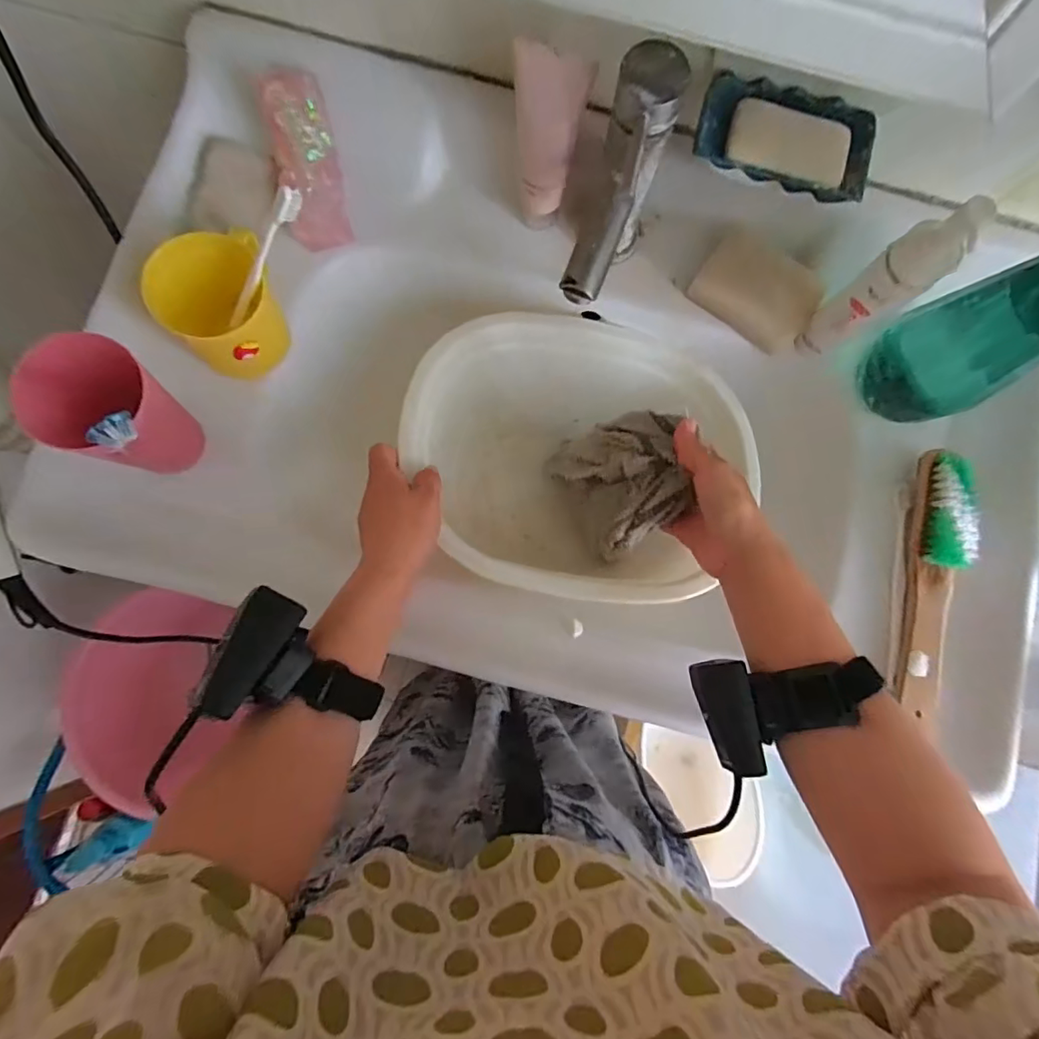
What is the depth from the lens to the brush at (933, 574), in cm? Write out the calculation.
Opposite edges: (947, 451), (927, 730)
True size parallel to the image plane ≈ 23.4 cm
Apparent size = √((947 - 927)² + (730 - 451)²) = 280 px
Focal length ≈ 530 px
Distance = focal length × true size / apparent size = 530 × 23.4 / 280 = 44.3 cm
